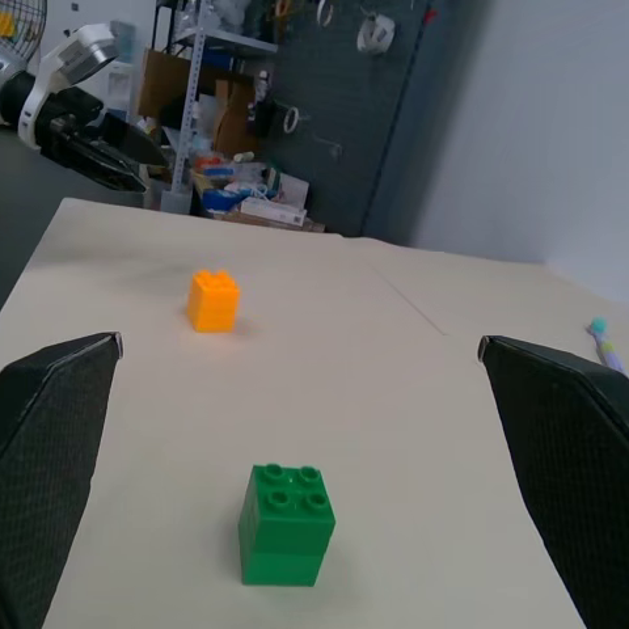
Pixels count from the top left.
[request] The small yellow-orange plastic cube at (214, 294) stays where it is. Does the green cube at (286, 523) need to move up or down in the image to get there?
[reply] Up
[request] Given a 30 millimeters finger opening, is the small yellow-orange plastic cube at (214, 294) narrow enough? (Y/N)
[reply] N
[request] Is the green cube at (286, 523) closer to the camera than the small yellow-orange plastic cube at (214, 294)? Answer closer if so, farther if not.
[reply] Closer
